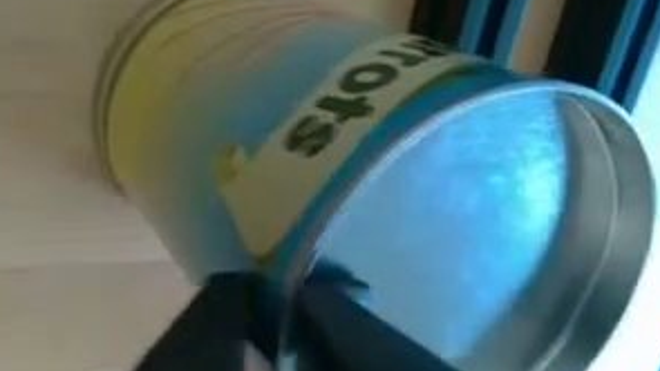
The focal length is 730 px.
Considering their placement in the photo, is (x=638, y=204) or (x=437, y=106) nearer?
(x=437, y=106)

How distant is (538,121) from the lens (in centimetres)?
12.5

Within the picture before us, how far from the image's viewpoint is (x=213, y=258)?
11.4 centimetres

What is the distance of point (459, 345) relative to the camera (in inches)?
5.50

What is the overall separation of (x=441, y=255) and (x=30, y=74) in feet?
0.324

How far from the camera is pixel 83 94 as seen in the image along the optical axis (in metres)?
0.165

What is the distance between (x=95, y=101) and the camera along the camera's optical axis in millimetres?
167

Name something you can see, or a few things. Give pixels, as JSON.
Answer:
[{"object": "yellow can", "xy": [372, 188]}]

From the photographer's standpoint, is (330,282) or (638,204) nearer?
(330,282)

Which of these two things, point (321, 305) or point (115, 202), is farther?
point (115, 202)

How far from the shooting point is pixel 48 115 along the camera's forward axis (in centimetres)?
16.2

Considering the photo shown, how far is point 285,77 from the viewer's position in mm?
117

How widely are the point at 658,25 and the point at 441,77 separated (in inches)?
6.29

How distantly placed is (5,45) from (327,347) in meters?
0.111

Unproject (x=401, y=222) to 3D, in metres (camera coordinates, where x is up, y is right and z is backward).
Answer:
(-0.006, 0.011, -0.119)

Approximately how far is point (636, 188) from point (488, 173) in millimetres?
30

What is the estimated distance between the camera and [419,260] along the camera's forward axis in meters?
0.125

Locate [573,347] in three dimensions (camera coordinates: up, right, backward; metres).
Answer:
(-0.031, 0.045, -0.149)
